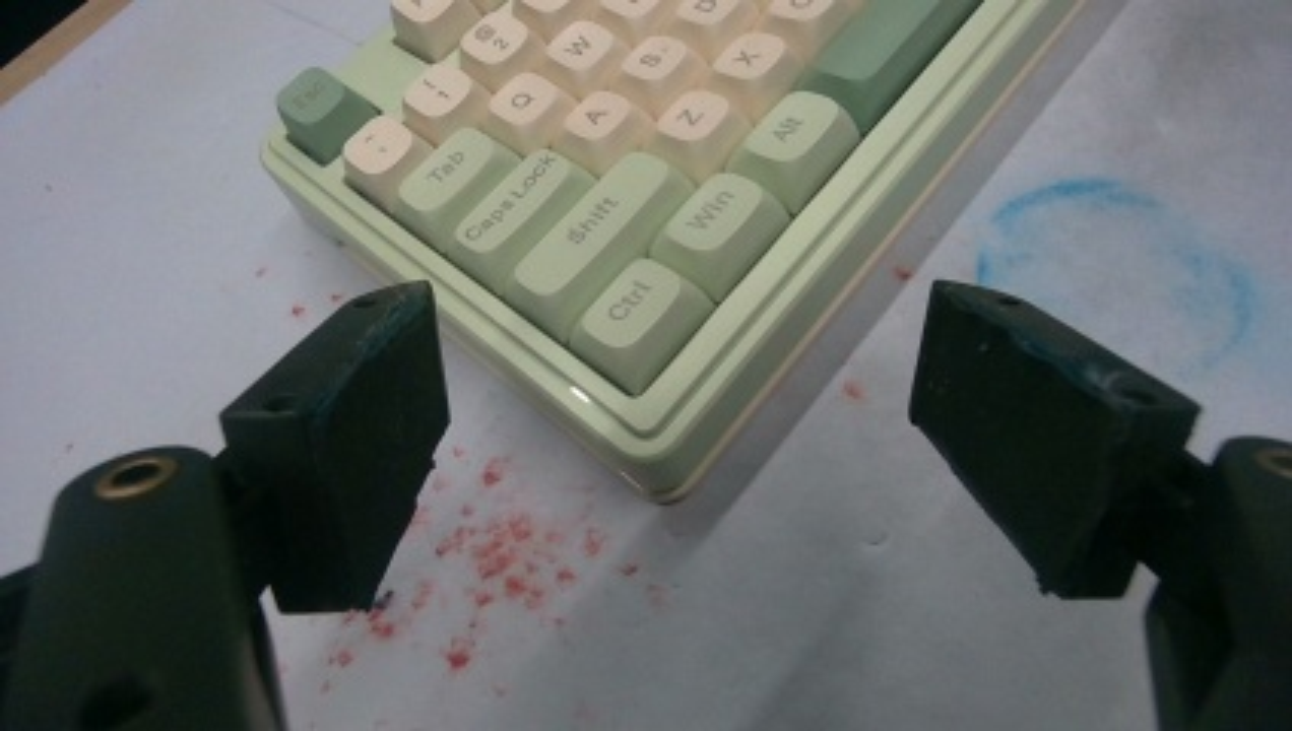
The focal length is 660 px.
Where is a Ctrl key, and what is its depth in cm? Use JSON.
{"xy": [638, 306], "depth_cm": 11.7}
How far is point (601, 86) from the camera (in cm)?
15.0
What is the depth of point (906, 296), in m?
0.136
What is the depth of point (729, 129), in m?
0.131
